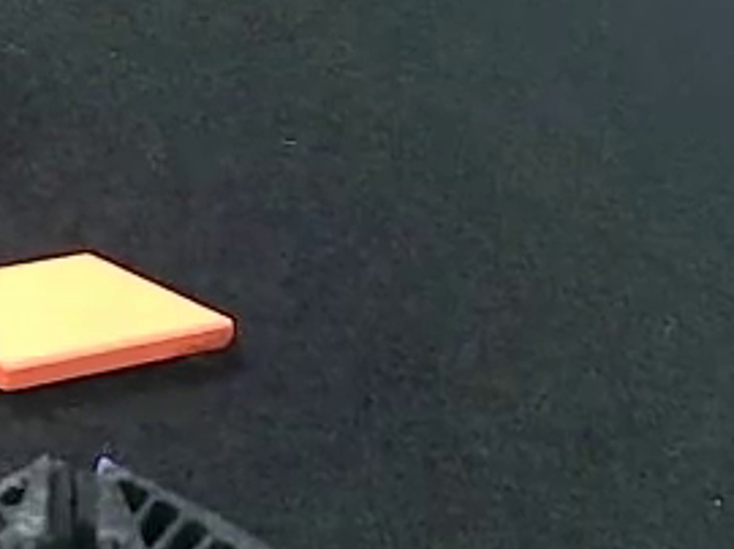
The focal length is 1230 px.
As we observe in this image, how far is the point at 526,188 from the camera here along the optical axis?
30.9cm

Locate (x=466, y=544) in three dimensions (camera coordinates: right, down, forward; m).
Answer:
(0.018, 0.050, 0.236)

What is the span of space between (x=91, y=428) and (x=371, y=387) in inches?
2.32

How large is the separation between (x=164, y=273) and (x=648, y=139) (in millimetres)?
142

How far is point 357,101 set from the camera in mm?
315

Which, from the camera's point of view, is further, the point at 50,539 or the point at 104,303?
the point at 104,303

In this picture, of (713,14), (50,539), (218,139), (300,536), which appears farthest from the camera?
(713,14)

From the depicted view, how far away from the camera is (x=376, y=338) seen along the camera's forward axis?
0.263 m

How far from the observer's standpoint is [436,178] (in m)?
0.303

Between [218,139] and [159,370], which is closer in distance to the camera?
[159,370]

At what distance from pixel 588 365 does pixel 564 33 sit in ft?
0.392

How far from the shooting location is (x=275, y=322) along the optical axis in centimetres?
25.8

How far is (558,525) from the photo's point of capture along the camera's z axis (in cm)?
24.5

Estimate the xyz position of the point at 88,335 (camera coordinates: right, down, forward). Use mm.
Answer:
(-54, 12, 236)

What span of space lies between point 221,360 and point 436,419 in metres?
0.045

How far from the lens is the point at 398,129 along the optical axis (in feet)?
1.021

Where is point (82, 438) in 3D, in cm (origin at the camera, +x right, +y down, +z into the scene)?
(-5.3, 3.1, 22.5)

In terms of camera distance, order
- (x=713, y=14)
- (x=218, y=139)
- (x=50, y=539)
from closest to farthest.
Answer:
1. (x=50, y=539)
2. (x=218, y=139)
3. (x=713, y=14)

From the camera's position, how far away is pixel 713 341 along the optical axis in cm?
29.2

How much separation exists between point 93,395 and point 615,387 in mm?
111

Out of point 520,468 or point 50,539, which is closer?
point 50,539

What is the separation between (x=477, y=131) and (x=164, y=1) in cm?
8.8

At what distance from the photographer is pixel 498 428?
0.841 feet
